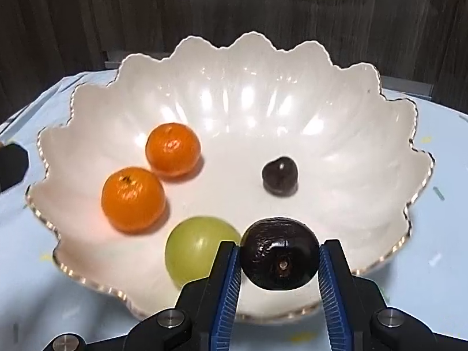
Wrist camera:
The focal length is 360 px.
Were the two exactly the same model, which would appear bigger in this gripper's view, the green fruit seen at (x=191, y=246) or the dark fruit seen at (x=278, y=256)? the dark fruit
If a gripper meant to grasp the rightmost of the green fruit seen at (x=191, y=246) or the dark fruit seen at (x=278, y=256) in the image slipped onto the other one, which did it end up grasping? the green fruit
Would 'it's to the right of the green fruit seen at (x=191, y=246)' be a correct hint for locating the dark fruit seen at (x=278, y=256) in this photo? yes
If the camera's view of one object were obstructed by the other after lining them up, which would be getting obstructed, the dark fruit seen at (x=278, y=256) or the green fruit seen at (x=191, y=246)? the green fruit
